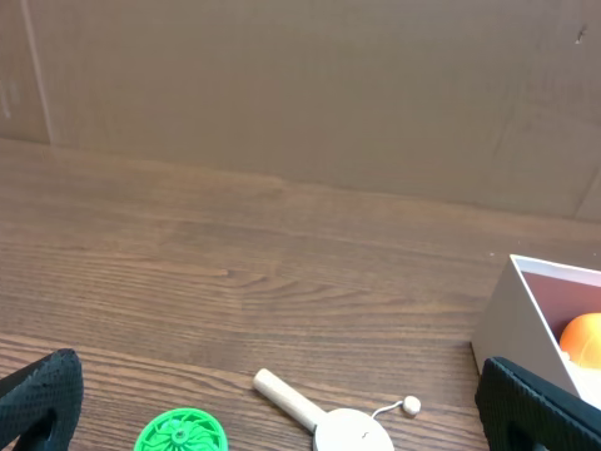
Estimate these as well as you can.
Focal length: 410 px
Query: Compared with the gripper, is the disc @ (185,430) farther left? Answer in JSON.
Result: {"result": true}
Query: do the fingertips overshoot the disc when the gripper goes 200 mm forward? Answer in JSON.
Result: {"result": true}
